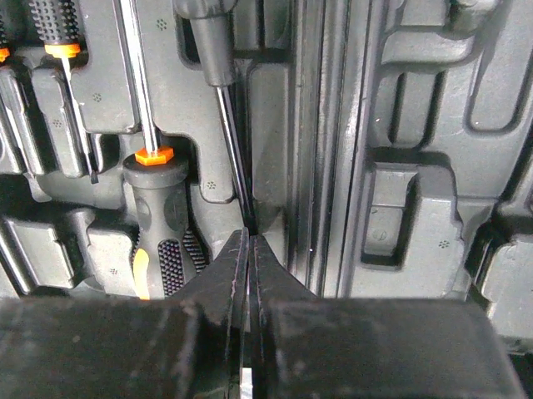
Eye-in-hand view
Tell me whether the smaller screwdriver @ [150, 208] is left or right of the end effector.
Left.
